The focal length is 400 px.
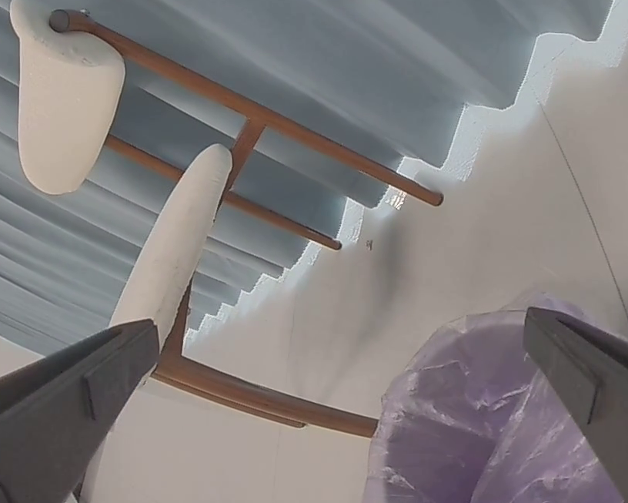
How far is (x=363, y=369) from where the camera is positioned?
79.1cm

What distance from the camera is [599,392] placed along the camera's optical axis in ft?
0.23

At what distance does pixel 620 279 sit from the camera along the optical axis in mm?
412

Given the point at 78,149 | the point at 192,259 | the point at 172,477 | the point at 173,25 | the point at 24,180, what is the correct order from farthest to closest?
the point at 172,477, the point at 24,180, the point at 78,149, the point at 173,25, the point at 192,259

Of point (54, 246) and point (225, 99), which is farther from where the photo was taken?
point (54, 246)

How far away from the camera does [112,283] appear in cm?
144.7

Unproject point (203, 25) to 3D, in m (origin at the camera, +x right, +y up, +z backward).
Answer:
(-0.174, 0.328, -0.525)

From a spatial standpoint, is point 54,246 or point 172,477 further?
point 172,477

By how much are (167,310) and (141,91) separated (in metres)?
0.49

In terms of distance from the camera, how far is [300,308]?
1096 millimetres

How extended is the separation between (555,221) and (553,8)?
32.4cm

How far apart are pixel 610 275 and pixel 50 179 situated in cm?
94.5

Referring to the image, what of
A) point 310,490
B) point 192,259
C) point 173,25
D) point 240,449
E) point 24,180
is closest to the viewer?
point 192,259

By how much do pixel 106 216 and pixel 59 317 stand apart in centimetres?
130.1

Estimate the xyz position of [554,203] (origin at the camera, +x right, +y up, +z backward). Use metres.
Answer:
(0.350, 0.053, -0.525)

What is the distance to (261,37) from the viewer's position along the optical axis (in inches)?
21.63

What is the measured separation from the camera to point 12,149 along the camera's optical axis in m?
0.85

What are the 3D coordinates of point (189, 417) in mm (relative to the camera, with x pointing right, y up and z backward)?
(-484, -668, -1571)

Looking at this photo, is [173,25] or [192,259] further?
[173,25]

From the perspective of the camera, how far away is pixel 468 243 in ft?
2.16

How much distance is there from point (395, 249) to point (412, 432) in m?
0.53

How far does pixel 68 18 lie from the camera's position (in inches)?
15.08

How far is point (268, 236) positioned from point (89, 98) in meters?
0.60
